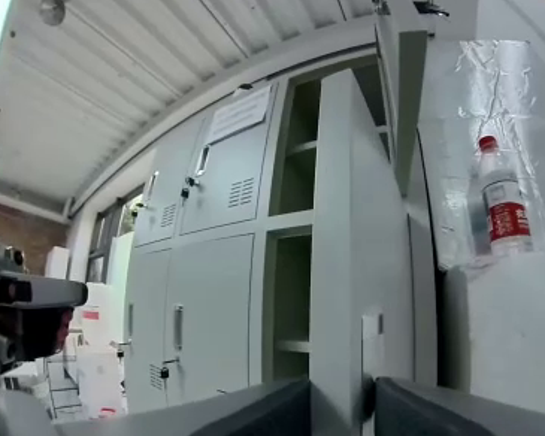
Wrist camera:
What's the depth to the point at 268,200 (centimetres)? 47.6 centimetres, roughly.
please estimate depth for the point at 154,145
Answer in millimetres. Estimated at 2272 millimetres.
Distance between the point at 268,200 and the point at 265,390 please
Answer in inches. Around 16.0 inches.
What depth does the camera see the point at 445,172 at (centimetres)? 36.3 centimetres or so.
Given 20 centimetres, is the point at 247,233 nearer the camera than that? no
